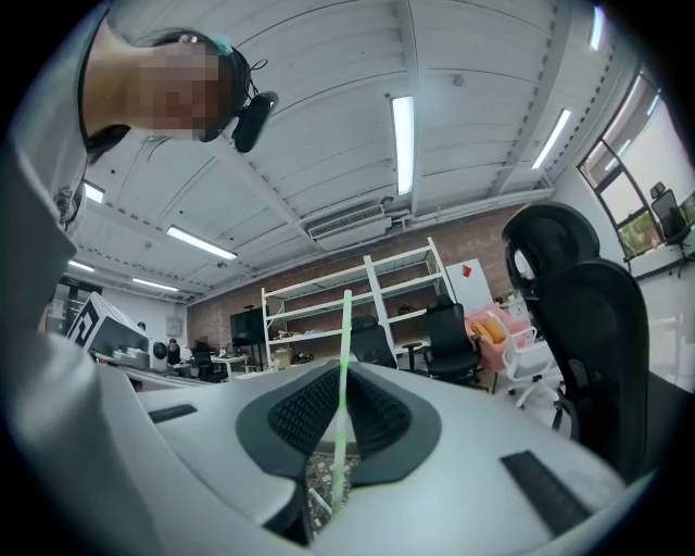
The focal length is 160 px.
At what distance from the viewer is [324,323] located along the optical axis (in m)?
2.656

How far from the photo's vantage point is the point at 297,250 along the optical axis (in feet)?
10.395

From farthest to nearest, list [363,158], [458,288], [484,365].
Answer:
[458,288] → [363,158] → [484,365]

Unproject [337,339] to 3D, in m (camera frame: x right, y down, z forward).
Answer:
(-0.197, 0.973, 2.451)

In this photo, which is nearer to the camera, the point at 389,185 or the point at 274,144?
the point at 274,144

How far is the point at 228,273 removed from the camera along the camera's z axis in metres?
3.371

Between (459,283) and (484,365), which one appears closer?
(484,365)

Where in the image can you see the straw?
[343, 369]

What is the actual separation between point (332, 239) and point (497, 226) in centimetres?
305.6

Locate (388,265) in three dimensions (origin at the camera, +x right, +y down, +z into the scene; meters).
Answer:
(0.573, -0.173, 2.397)

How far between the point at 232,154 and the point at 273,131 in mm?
433

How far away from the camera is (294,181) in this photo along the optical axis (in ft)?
5.706

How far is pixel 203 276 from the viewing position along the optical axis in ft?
10.468

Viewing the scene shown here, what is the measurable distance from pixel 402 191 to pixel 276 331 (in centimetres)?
287.3

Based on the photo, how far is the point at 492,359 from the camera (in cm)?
107.3

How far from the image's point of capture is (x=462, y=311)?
155.9 cm

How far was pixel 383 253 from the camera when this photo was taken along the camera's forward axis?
9.238ft

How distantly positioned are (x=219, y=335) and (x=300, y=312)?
284.2 cm
